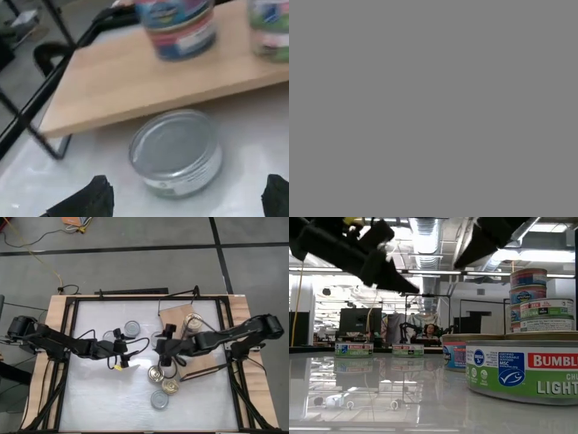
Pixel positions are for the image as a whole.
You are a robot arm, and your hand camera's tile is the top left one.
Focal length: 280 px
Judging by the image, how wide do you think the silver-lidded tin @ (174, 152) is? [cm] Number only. 8.0
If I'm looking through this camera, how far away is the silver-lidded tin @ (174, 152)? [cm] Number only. 26.0
